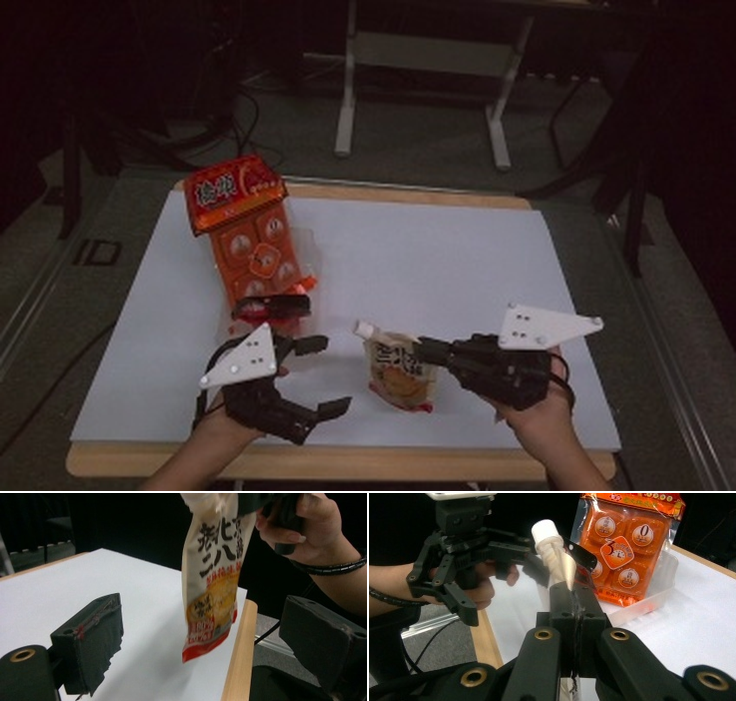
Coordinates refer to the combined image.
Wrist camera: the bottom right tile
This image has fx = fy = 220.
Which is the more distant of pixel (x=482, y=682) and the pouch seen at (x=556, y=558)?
The pouch seen at (x=556, y=558).
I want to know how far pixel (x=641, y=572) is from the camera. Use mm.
Approx. 401 mm.
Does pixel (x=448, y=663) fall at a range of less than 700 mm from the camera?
No.
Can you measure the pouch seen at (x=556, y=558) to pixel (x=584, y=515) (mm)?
Approx. 321 mm.
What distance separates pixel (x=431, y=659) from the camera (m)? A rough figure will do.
Approx. 1.20 m.
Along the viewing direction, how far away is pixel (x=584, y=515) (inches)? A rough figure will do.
Approx. 16 in.
